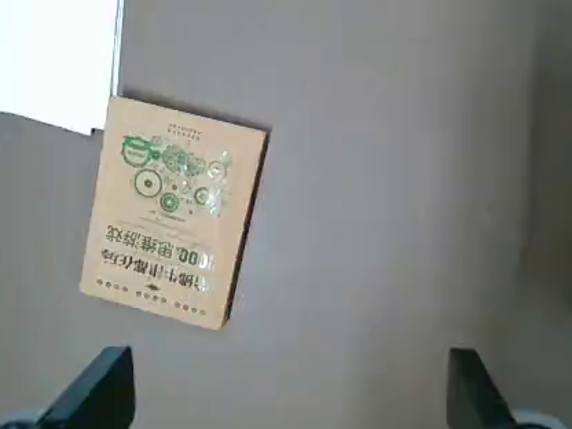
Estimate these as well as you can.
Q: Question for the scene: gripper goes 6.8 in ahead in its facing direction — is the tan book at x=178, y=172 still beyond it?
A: yep
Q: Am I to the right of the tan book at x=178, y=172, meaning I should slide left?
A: yep
